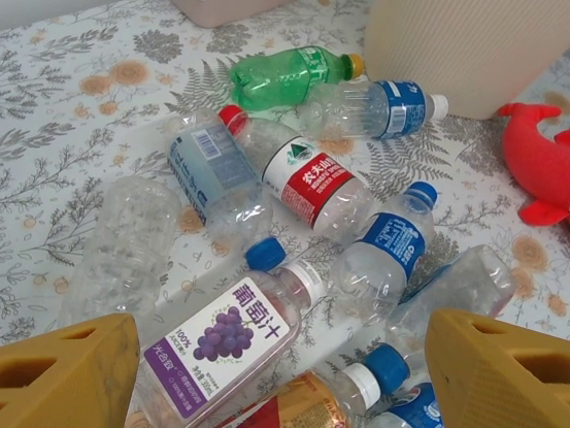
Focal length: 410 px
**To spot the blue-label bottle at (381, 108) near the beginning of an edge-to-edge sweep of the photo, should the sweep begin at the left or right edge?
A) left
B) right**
B) right

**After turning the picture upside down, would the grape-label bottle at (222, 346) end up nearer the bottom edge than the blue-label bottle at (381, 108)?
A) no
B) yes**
A) no

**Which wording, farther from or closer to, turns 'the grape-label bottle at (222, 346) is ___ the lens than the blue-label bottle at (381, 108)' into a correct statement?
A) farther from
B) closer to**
B) closer to

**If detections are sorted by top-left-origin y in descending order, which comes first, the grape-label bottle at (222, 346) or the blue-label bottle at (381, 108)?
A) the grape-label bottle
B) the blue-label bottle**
A) the grape-label bottle

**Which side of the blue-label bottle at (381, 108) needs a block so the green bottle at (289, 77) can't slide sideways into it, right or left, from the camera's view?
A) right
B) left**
B) left

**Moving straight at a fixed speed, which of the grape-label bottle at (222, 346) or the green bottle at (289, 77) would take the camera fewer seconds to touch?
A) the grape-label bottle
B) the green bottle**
A) the grape-label bottle

